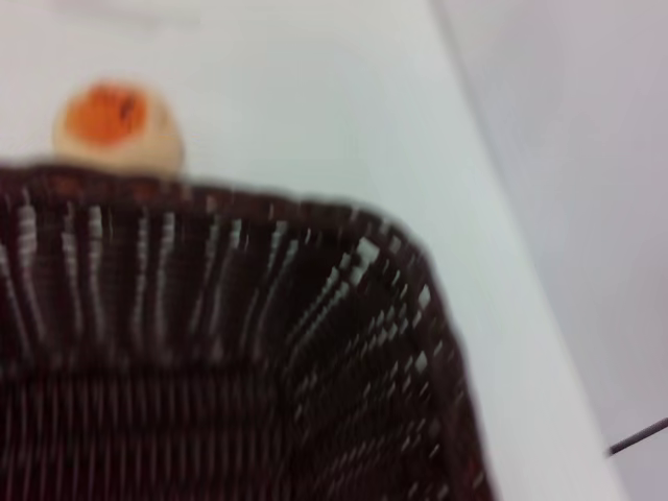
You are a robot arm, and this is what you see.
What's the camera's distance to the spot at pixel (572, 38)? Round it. 36 cm
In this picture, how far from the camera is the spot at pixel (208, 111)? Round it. 41 cm
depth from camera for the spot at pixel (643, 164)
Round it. 32 cm
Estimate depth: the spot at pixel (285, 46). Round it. 45 cm
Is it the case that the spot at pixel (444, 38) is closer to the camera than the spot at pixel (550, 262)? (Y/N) N
